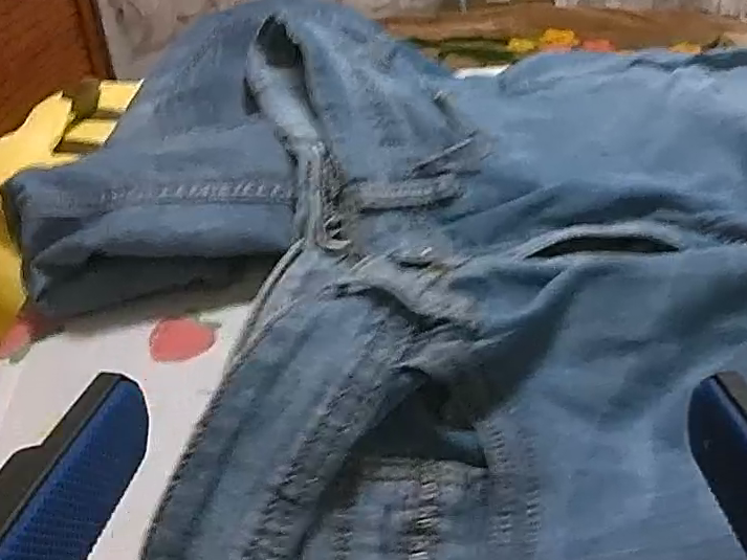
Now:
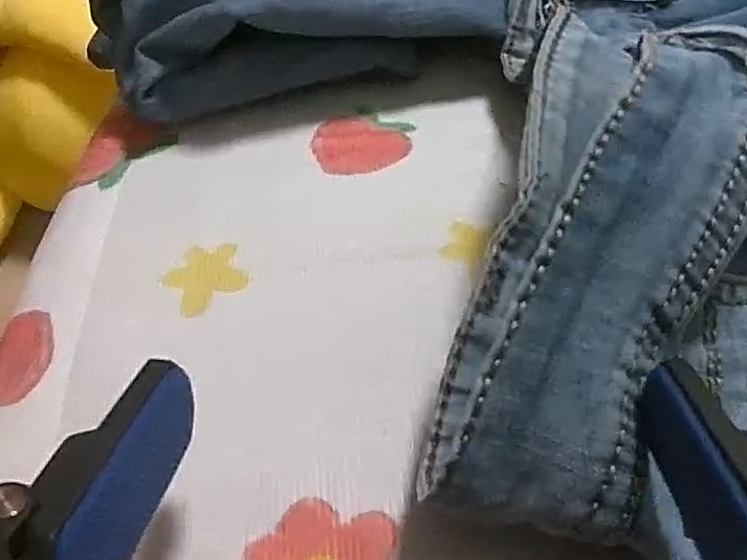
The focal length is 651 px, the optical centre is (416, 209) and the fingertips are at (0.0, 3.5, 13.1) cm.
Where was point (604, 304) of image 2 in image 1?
[233, 485]
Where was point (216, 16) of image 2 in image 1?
[76, 246]
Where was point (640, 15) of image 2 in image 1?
[423, 215]
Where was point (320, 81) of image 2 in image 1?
[160, 288]
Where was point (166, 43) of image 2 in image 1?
[47, 262]
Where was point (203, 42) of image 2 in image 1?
[72, 262]
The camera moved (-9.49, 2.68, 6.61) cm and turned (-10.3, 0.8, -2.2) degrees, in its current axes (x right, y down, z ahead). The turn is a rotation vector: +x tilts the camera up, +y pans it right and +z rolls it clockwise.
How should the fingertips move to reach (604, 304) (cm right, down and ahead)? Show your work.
Same point in image 1: (233, 485)
Lens distortion: too large to triangulate
Estimated depth ≈ 12.2 cm
Right of the camera ≈ 3.7 cm
Down from the camera ≈ 1.9 cm
Offset = (right, down, depth) - fingertips = (3.7, 1.9, 12.2) - (0.0, 3.5, 13.1) = (3.7, -1.6, -0.9) cm
Between the fingers? no
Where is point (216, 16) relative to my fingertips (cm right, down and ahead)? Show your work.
Same point in image 1: (76, 246)
Lens distortion: too large to triangulate
Estimated depth ≈ 21.0 cm
Right of the camera ≈ -6.9 cm
Down from the camera ≈ -6.7 cm
Offset = (right, down, depth) - fingertips = (-6.9, -6.7, 21.0) - (0.0, 3.5, 13.1) = (-6.9, -10.2, 7.9) cm
Between the fingers? no
